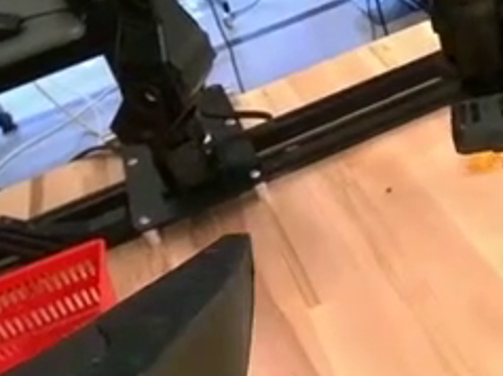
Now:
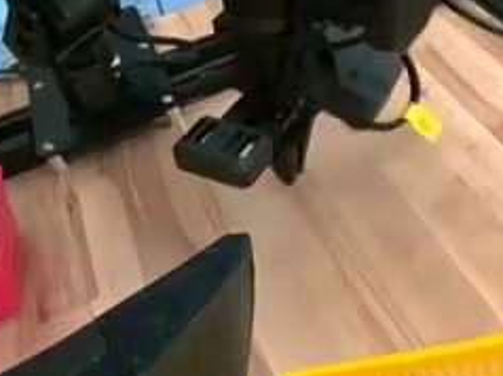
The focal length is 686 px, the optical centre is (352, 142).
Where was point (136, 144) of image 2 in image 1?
[226, 218]
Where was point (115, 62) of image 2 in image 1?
[206, 139]
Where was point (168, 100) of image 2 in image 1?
[255, 175]
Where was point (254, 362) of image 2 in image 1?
out of view
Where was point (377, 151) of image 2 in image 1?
[465, 223]
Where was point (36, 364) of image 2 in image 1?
on the gripper
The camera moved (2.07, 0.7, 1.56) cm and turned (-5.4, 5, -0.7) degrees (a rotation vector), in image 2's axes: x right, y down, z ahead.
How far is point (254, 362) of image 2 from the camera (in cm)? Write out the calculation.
In image 1: out of view, so can't triangulate
Depth by eye ≈ 41.6 cm
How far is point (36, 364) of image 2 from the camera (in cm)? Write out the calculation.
In image 1: it moves with the camera, so can't triangulate
Depth by eye ≈ 6.4 cm
